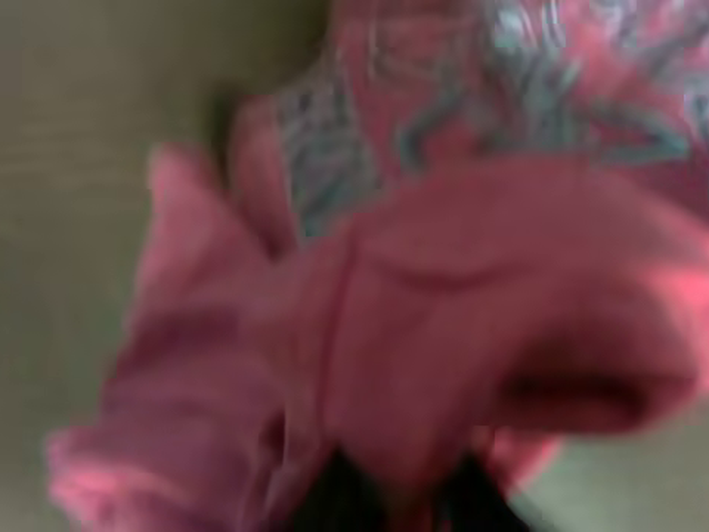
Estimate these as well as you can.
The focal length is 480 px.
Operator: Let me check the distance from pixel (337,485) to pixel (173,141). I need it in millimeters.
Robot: Looks like 285 millimeters.
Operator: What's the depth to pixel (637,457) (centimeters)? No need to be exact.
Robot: The camera is 33 centimeters from pixel (637,457).
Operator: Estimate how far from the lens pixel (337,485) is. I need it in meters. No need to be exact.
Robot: Close to 0.06 meters.
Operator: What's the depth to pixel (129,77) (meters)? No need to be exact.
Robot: Somewhere near 0.30 meters.
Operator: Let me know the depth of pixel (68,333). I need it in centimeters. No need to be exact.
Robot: The camera is 32 centimeters from pixel (68,333).
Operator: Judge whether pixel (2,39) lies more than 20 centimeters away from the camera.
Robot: Yes.
